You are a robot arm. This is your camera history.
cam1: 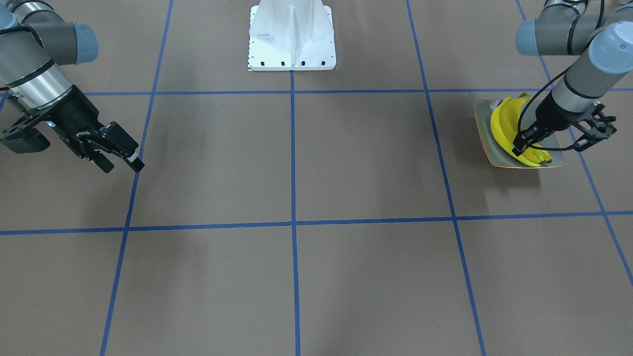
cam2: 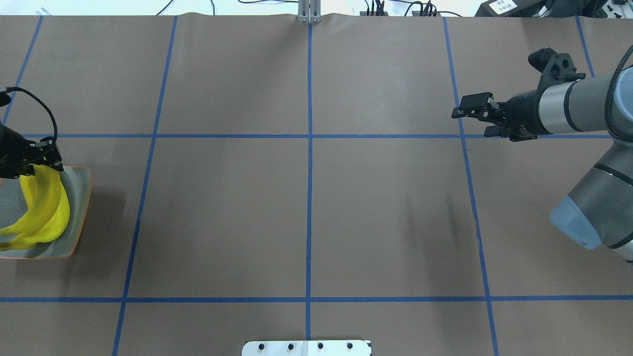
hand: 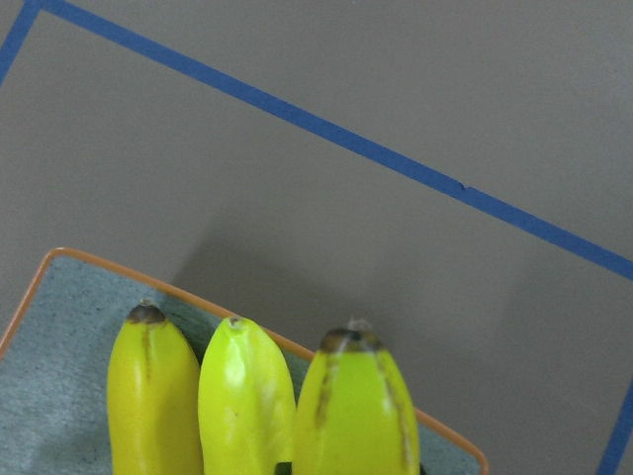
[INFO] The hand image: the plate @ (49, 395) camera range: 20.7 centimetres
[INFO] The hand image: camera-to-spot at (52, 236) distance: 26.0 centimetres
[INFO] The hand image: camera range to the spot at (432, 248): 26.3 centimetres
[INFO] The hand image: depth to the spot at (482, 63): 26.9 centimetres
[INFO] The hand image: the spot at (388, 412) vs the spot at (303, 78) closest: the spot at (388, 412)
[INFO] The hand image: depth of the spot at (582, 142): 26.7 centimetres
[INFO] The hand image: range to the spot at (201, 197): 26.2 centimetres
